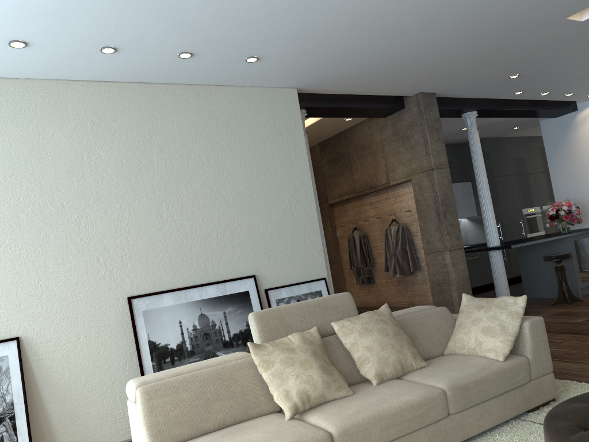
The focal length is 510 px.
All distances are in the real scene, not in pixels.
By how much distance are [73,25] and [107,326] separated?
7.48 ft

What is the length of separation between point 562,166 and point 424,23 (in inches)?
229

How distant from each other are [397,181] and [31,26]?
4.70m

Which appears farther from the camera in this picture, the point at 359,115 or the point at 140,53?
the point at 359,115

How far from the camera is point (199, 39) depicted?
390 centimetres

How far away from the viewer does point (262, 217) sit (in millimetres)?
4970

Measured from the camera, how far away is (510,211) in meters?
10.3

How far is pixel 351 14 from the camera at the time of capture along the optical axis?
3.88 meters

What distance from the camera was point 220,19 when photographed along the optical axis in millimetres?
3641

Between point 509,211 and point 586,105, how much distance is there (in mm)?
2623

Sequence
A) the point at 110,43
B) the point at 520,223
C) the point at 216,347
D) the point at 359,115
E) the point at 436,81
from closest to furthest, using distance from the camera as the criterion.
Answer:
the point at 110,43, the point at 216,347, the point at 436,81, the point at 359,115, the point at 520,223

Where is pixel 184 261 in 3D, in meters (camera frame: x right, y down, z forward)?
(-0.98, 0.36, 4.53)

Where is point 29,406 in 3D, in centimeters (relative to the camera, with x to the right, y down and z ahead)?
(-197, 138, 379)

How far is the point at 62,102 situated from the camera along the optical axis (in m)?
4.21

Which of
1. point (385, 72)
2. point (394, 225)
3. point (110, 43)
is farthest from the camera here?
point (394, 225)

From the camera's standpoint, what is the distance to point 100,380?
13.3 feet

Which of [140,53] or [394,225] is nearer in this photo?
[140,53]

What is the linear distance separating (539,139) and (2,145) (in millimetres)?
10575

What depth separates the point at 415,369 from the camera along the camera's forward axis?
332 cm

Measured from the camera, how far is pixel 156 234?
444 cm

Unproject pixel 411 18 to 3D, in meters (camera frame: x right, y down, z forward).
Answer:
(0.95, -1.64, 4.13)

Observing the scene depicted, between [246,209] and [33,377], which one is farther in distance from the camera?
[246,209]

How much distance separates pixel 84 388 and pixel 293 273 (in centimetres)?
210
